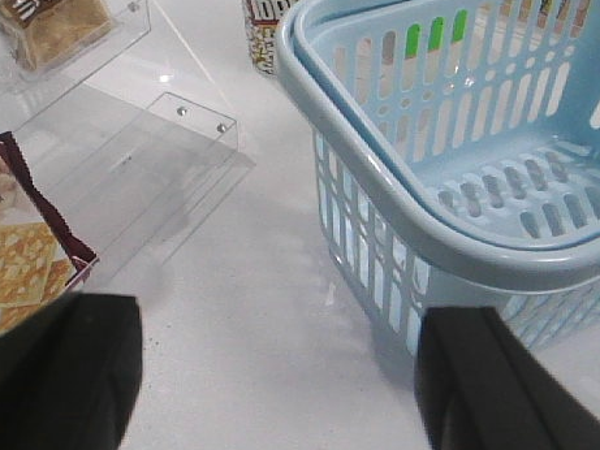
farther target (point (100, 247), point (52, 138)): point (52, 138)
farther from lens, point (562, 180) or point (384, 357): point (562, 180)
point (52, 138) to point (100, 247) dist (cm): 14.2
point (354, 433) depth from viewpoint (cm): 40.6
point (98, 327) camera distance (cm): 10.3
distance point (98, 327) to point (384, 357) (cm): 35.6
